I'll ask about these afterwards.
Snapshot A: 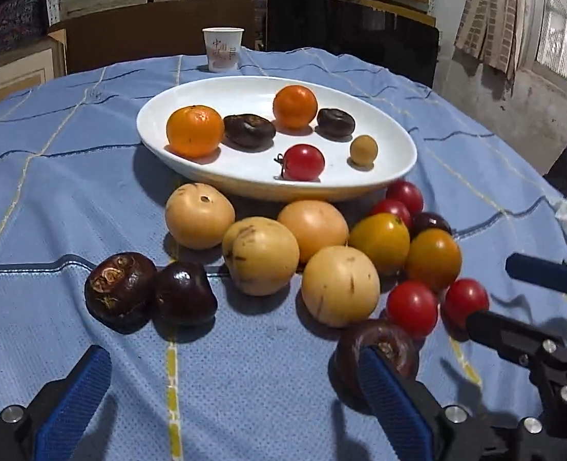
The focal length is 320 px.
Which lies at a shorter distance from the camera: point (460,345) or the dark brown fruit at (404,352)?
dark brown fruit at (404,352)
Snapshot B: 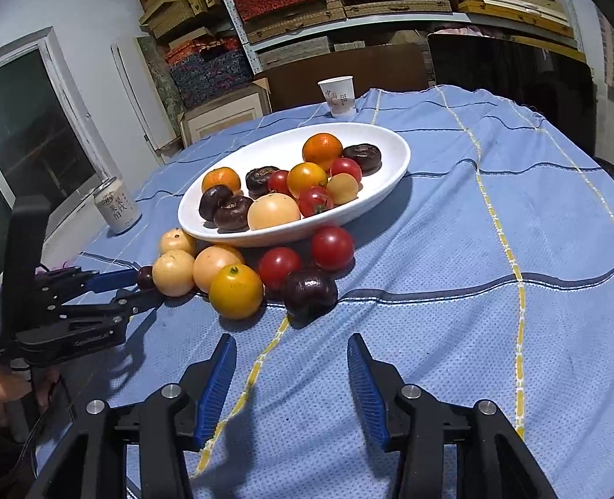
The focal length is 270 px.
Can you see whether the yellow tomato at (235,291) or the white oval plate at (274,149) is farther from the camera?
white oval plate
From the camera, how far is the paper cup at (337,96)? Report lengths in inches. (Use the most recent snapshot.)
18.9
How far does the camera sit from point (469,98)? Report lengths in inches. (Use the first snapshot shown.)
55.9
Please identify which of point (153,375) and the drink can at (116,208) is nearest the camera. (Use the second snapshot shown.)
point (153,375)
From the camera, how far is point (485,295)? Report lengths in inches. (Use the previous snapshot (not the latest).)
6.2
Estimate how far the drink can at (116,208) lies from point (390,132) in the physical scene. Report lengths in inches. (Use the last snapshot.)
16.7
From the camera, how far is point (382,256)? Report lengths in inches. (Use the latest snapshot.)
7.0
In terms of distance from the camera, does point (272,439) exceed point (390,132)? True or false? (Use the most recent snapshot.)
False
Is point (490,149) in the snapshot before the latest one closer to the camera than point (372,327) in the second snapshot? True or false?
False
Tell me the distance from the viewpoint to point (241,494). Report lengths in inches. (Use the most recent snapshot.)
3.3
